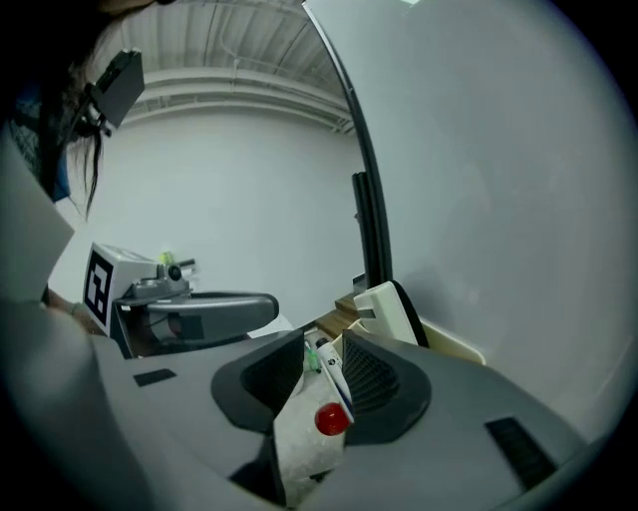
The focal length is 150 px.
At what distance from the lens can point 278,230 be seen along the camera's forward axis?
146.8 cm

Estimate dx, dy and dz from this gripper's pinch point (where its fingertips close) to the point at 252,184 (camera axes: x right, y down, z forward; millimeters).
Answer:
(-650, -738, 1208)

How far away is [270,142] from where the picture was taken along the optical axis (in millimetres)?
1394

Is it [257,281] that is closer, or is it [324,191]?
[257,281]

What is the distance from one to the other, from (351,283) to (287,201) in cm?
132.9

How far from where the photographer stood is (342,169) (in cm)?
194.7

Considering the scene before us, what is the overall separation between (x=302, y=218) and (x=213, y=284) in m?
1.095

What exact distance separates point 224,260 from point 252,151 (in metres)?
1.135

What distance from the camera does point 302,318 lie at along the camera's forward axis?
63.28 inches

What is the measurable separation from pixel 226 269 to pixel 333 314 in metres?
1.312

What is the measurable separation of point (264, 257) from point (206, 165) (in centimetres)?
104.5

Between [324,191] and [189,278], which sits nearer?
[189,278]

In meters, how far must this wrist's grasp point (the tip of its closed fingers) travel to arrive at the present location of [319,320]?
1.757

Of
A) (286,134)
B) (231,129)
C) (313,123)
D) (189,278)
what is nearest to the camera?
(189,278)

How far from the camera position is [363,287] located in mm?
1975

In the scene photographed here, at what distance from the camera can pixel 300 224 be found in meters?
1.599

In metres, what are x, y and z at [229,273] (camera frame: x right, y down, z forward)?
(-0.802, 0.174, 1.212)

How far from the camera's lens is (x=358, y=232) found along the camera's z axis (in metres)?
2.089

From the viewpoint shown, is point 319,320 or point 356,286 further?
point 356,286

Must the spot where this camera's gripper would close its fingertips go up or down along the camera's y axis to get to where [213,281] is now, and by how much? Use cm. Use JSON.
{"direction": "down", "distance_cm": 18.5}

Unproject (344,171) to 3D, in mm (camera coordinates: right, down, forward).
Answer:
(346, -1189, 1971)

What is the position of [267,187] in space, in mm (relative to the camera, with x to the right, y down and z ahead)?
(-529, -679, 1396)

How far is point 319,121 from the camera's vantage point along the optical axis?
1.655m

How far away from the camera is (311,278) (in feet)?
5.485

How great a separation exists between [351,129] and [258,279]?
8.057 feet

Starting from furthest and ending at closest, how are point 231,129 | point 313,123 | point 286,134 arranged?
1. point 313,123
2. point 286,134
3. point 231,129

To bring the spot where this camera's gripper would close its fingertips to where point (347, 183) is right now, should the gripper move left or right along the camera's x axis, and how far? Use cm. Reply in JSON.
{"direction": "right", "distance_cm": 39.3}
